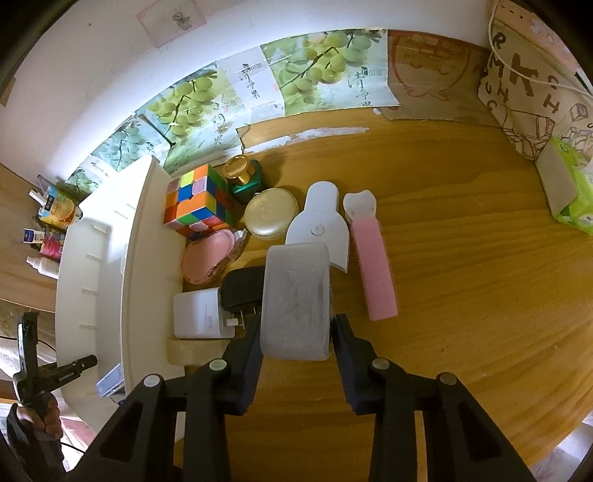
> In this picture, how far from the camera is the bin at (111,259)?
Approximately 286 mm.
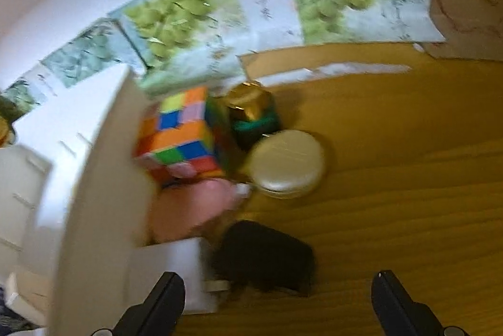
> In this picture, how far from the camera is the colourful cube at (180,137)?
Approximately 183 mm.
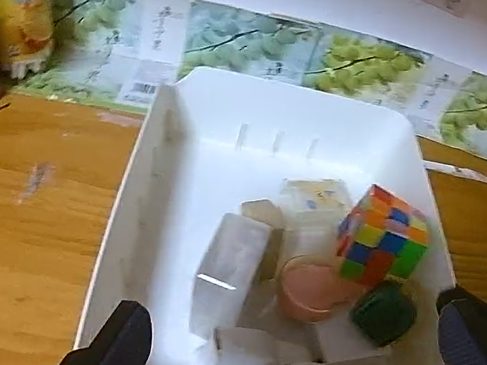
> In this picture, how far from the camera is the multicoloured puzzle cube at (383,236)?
Approximately 307 mm.
